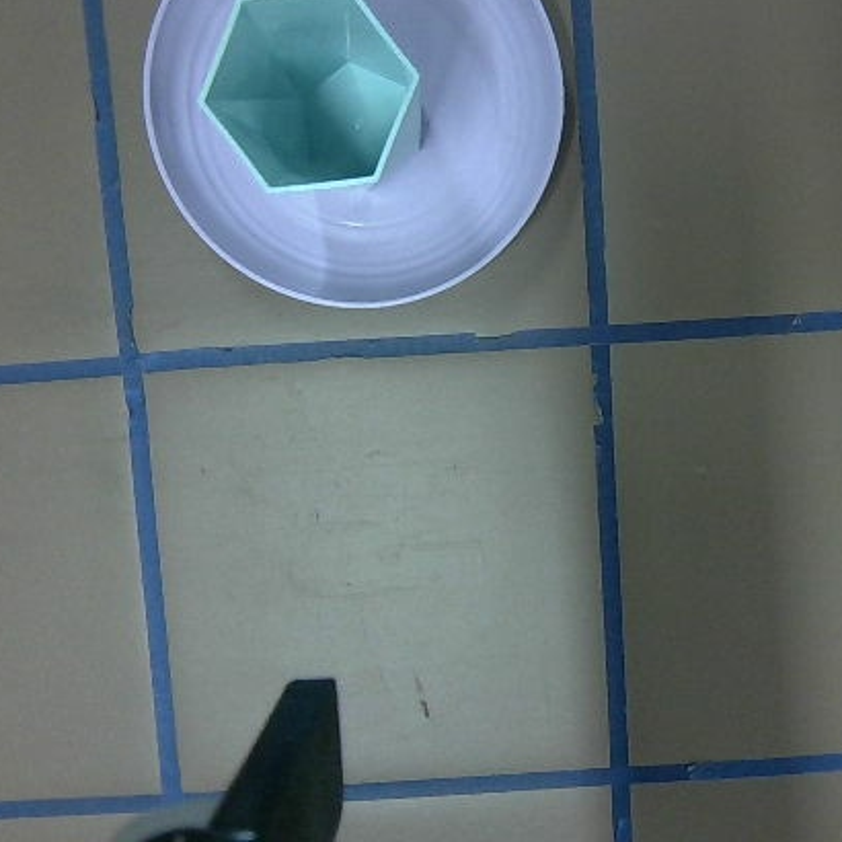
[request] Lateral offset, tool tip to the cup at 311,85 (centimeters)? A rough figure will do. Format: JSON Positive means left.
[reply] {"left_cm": 13}
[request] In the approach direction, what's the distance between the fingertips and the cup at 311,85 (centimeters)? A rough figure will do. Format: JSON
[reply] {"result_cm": 33}
